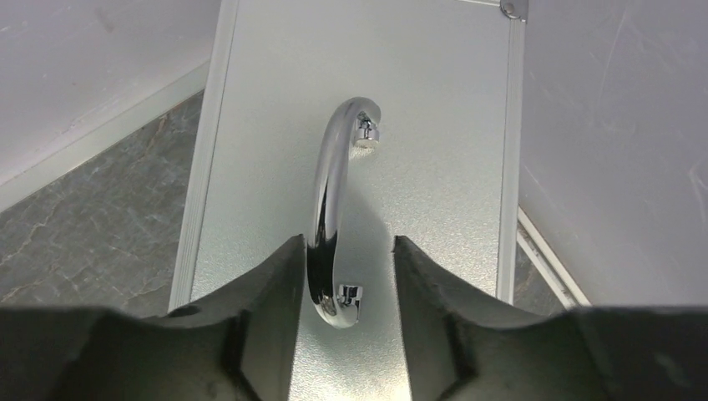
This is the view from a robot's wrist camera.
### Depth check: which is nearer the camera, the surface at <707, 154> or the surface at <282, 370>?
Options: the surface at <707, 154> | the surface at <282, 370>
the surface at <282, 370>

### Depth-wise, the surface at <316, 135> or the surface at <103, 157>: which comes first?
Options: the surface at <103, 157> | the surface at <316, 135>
the surface at <316, 135>

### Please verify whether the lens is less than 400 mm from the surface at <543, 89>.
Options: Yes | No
Yes

